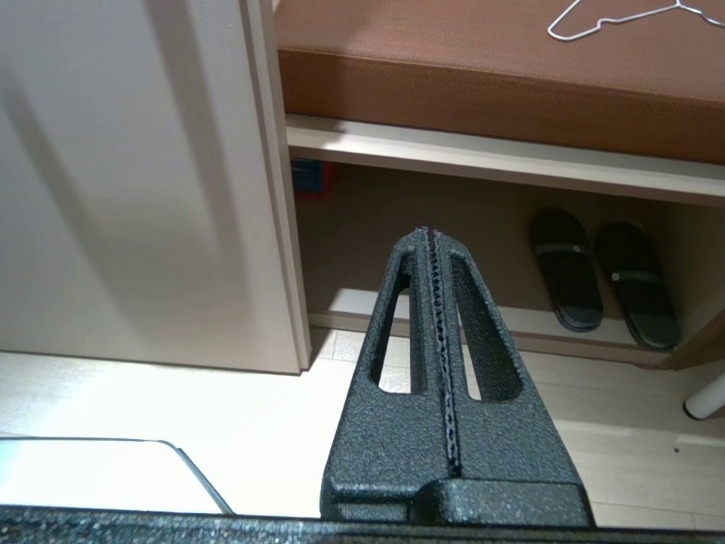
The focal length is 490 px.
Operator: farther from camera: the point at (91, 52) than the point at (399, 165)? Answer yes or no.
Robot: No
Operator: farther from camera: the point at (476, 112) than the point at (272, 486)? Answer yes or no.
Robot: No
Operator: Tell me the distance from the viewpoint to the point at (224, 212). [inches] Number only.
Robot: 22
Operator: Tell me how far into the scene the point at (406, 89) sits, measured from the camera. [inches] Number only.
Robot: 22
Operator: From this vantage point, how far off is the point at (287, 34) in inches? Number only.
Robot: 22
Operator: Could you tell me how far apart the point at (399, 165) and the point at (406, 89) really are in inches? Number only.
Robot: 3
